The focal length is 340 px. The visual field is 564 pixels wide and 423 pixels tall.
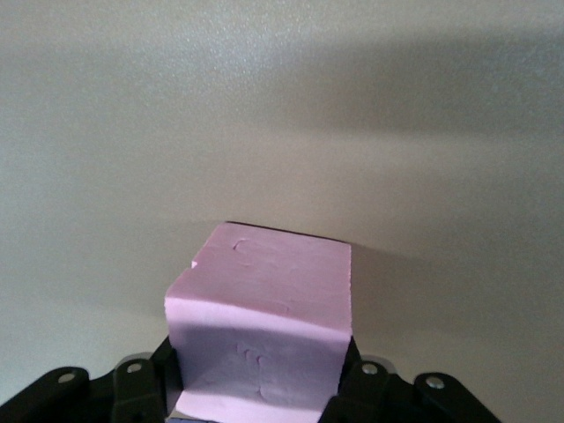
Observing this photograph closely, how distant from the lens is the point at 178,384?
13.4 cm

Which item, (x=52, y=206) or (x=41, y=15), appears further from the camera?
(x=52, y=206)

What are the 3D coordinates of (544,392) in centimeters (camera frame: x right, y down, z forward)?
(13.2, 9.0, 17.3)

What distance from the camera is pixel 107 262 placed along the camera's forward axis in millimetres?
194

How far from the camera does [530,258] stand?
14.7 cm

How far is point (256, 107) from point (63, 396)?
0.391 feet

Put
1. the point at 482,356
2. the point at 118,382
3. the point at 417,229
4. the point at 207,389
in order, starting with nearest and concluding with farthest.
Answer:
the point at 118,382
the point at 207,389
the point at 417,229
the point at 482,356

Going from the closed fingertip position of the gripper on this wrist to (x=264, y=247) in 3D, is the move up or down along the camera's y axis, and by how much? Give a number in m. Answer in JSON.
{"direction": "up", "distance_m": 0.049}

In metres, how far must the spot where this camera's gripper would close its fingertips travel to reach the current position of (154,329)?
0.082

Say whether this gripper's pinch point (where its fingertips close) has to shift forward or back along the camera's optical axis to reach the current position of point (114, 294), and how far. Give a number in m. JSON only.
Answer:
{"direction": "forward", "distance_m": 0.039}

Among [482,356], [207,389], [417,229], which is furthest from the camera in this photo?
[482,356]

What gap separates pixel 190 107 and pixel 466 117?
4.43 inches

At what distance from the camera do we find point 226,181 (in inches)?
6.28

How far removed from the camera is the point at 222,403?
0.417ft

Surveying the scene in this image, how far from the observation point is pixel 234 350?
115mm

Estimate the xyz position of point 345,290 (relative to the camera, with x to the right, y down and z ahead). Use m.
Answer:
(0.022, 0.027, 0.122)

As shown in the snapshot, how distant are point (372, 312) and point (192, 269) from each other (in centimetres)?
9.7

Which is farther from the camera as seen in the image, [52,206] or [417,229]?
[52,206]

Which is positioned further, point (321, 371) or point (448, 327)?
point (448, 327)

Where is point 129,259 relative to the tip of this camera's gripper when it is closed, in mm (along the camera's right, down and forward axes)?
(-76, -38, 25)

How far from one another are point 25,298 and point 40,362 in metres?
0.059

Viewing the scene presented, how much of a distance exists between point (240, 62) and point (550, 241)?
149 mm

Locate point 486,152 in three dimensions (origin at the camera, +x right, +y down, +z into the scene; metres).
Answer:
(0.079, -0.025, 0.133)

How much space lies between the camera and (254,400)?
124 mm

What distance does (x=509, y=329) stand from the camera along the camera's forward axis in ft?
0.532

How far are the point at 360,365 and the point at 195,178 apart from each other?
0.352 ft

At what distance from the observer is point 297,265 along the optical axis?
0.438ft
